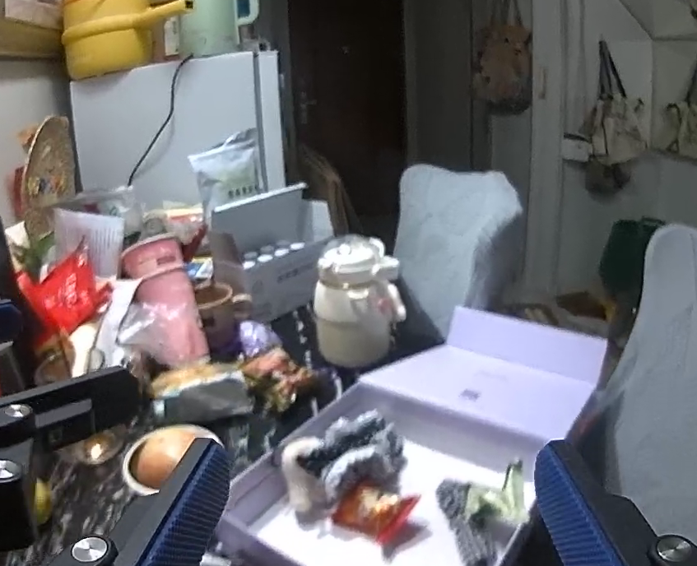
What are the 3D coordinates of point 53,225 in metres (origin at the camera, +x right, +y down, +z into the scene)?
(-0.515, -0.105, 0.772)

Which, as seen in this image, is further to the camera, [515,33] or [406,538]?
[515,33]

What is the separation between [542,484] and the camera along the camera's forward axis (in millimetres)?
106

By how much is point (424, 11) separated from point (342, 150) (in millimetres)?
1296

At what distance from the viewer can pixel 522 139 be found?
217.9 centimetres

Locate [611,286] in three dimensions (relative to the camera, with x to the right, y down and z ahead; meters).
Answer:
(1.202, 0.007, 2.102)

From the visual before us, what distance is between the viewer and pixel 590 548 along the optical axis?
78mm

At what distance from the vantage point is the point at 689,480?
46.5 centimetres

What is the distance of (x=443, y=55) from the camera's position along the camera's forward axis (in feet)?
10.94

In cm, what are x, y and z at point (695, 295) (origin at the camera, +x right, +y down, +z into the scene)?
(43.4, 1.1, 52.9)

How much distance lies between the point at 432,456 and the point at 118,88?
105.0 cm

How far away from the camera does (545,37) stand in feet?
5.93

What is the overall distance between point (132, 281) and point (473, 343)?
18.44 inches

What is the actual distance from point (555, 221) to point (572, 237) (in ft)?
0.43

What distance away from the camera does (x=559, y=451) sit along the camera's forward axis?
0.10 m

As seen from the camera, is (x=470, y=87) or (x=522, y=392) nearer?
(x=522, y=392)

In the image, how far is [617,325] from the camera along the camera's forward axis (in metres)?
2.01

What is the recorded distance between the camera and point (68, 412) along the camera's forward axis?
12.2 cm

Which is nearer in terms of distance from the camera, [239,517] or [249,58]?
[239,517]

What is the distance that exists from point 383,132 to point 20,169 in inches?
132.21

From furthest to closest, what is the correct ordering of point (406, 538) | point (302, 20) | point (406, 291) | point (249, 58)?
point (302, 20) > point (249, 58) > point (406, 291) > point (406, 538)

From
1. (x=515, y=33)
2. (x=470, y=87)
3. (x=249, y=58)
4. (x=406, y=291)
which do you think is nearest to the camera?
(x=406, y=291)

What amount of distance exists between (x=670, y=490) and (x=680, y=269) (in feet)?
0.93
